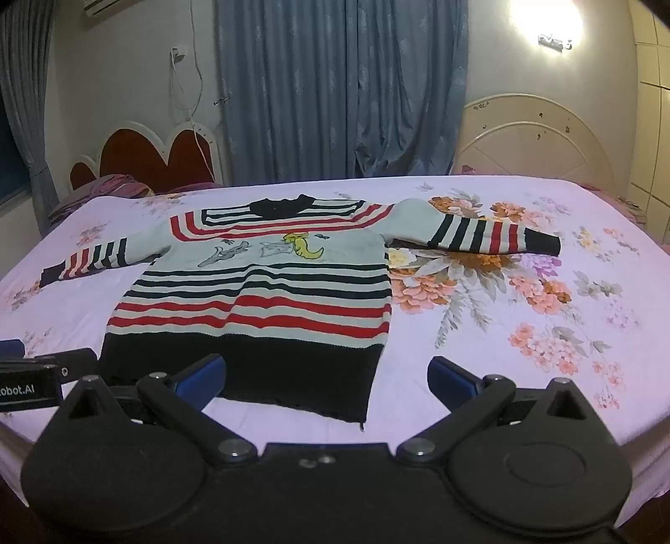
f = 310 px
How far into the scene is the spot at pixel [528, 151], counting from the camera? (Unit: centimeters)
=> approximately 152.3 cm
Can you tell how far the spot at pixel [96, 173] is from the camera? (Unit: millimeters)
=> approximately 1743 mm
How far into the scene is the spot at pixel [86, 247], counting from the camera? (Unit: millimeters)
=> approximately 590 mm
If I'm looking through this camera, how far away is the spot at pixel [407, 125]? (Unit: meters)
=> approximately 1.459 m
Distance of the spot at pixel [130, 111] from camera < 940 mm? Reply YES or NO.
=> NO
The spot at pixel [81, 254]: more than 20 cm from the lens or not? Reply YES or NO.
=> YES
